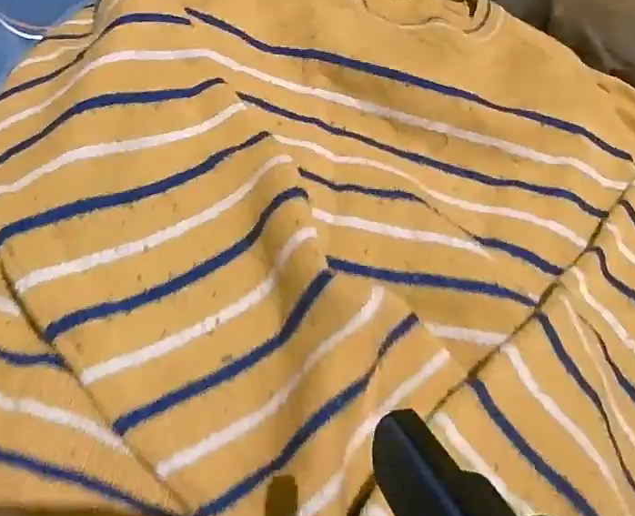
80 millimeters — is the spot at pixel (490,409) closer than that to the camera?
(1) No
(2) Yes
1
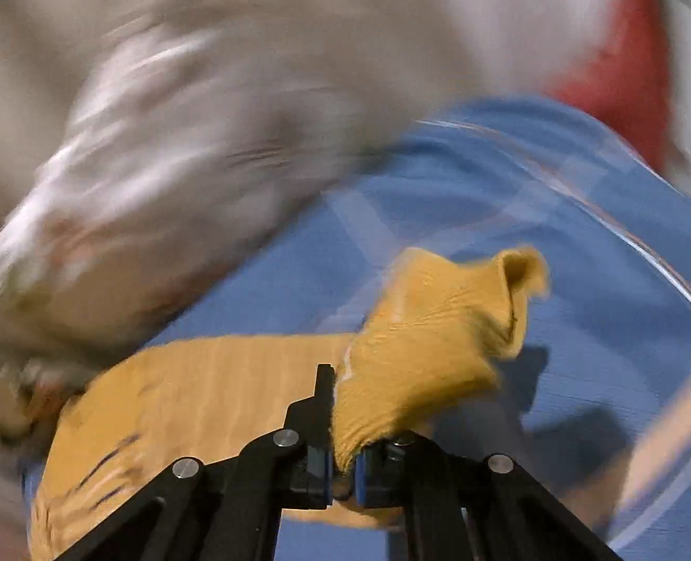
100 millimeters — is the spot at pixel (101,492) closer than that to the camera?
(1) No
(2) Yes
1
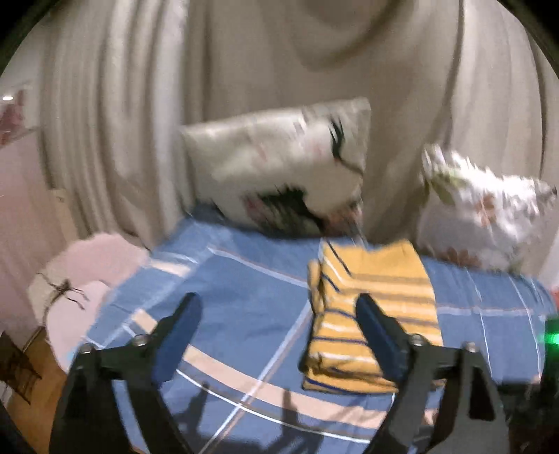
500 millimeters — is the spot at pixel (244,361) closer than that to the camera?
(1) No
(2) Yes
2
